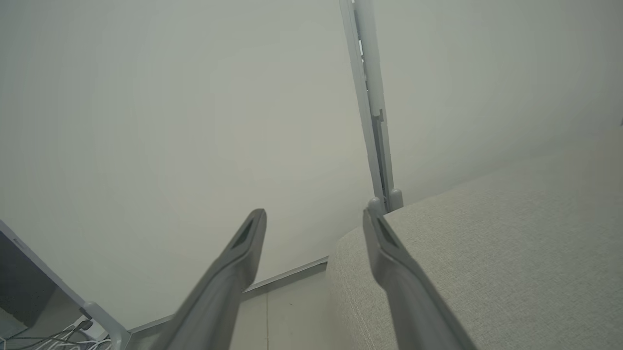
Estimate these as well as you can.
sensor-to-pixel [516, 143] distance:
789 millimetres
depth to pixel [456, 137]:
737 millimetres
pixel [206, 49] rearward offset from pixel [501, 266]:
205 millimetres
